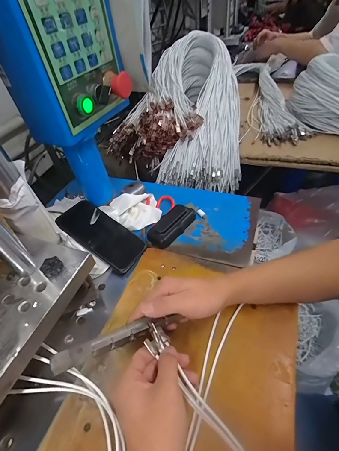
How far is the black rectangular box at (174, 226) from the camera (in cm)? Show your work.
Opposite edges: (153, 246), (192, 208)
Physical span ≈ 10.9 cm
Apparent span = √((192 − 153)² + (246 − 208)²) = 54 px
Focal length ≈ 240 px
Distance from the camera = focal length × physical span ÷ apparent span = 240 × 10.9 ÷ 54 = 48.4 cm
